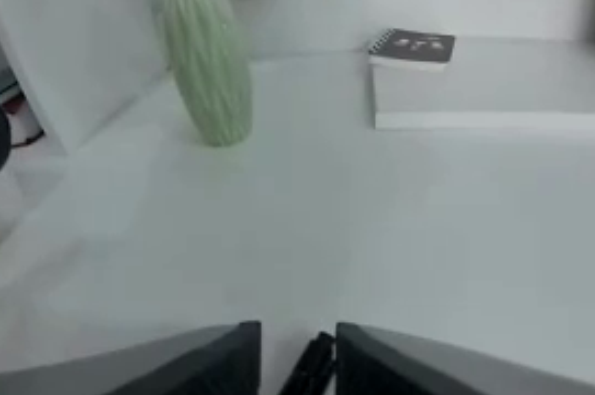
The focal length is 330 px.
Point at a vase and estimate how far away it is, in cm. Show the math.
Pixel: (209, 60)
Edge pixels: (170, 66), (244, 48)
Apparent span = sqrt((244 - 170)**2 + (66 - 48)**2) = 76 px
Physical span ~ 5.3 cm
Distance = focal length * physical span / apparent span = 330 * 5.3 / 76 = 23.0 cm
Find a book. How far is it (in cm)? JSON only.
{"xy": [416, 44], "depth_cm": 33.7}
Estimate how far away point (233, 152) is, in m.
0.255
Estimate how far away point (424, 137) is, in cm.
23.6
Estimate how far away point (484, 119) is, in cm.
23.0
